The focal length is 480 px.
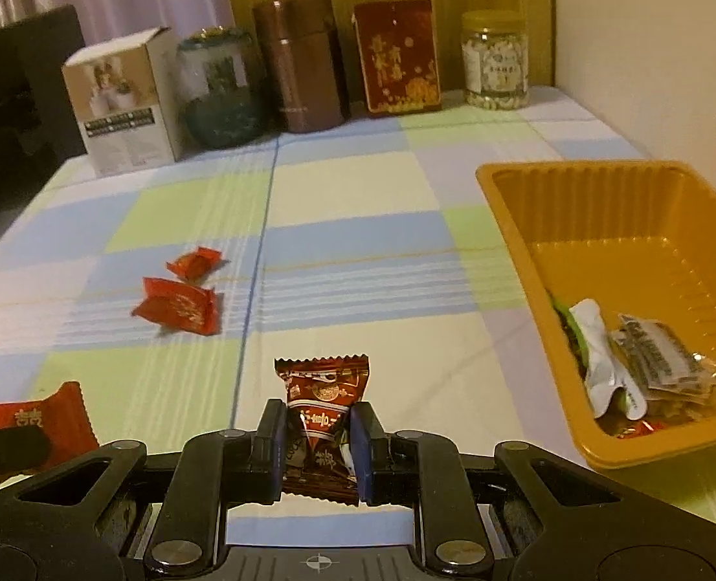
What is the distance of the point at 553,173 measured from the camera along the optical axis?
0.368 metres

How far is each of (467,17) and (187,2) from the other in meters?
1.095

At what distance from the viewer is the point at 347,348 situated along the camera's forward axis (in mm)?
331

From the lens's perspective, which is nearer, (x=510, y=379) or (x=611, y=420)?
(x=611, y=420)

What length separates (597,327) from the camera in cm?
28.2

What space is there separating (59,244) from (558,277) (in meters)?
0.529

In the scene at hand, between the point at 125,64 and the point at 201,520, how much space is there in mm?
638

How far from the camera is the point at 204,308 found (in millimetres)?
366

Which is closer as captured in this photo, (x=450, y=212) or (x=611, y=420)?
(x=611, y=420)

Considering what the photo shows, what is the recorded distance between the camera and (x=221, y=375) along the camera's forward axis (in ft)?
1.061

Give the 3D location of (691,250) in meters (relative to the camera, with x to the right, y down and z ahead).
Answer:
(0.288, -0.035, 0.346)

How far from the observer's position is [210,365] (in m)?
0.332

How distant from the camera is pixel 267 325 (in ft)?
1.178

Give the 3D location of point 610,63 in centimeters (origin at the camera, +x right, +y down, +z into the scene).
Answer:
(35.0, -30.7, 54.5)

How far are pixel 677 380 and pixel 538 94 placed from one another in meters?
0.602

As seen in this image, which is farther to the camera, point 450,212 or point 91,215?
point 91,215

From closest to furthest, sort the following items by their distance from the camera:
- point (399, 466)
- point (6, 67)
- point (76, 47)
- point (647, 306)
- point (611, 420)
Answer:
point (399, 466) < point (611, 420) < point (647, 306) < point (6, 67) < point (76, 47)

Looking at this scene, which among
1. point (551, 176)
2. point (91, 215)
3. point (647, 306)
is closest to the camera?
point (647, 306)

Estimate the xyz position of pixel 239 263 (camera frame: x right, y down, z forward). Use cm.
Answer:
(-10.7, -2.4, 42.9)

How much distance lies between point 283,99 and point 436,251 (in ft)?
1.202

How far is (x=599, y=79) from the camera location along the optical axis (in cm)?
59.0

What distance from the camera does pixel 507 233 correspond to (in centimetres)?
30.3

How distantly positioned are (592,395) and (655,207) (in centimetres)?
23.4
